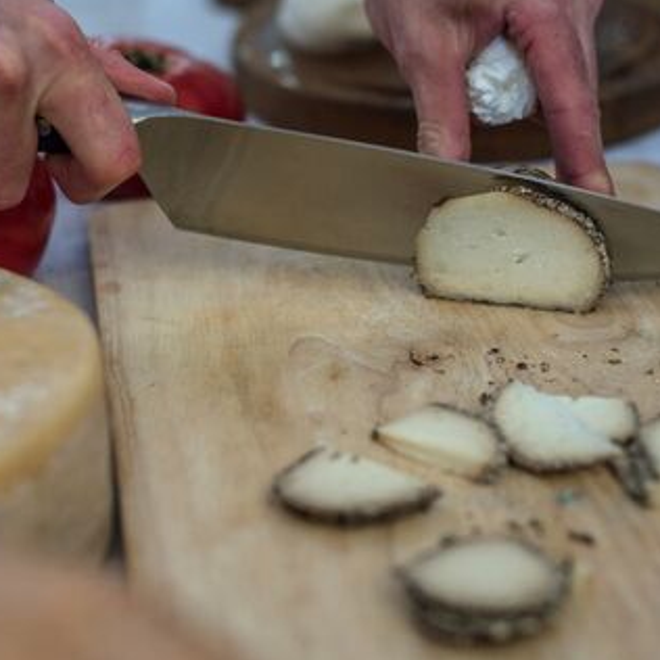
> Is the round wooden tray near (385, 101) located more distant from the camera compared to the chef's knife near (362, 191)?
Yes
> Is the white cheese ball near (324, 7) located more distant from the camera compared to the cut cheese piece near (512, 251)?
Yes
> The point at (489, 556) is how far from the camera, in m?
0.576
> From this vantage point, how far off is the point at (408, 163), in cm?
71.1
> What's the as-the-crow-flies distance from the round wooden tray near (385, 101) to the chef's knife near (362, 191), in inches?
4.9
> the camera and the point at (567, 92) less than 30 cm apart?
No
